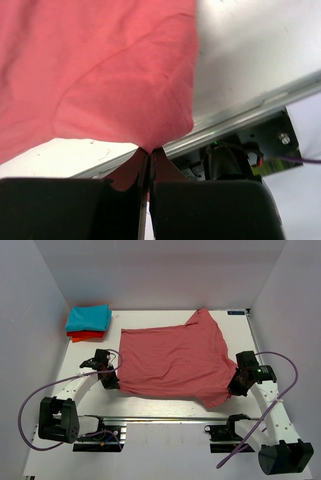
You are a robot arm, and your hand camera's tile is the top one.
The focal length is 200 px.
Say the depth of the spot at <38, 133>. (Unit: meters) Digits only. 0.302
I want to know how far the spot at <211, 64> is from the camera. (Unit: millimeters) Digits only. 226
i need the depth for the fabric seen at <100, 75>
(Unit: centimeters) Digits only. 24.0
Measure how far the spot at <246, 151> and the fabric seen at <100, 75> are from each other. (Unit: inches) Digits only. 8.9
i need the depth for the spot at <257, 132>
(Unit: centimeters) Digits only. 27.1
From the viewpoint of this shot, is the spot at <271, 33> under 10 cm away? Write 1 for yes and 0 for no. 0
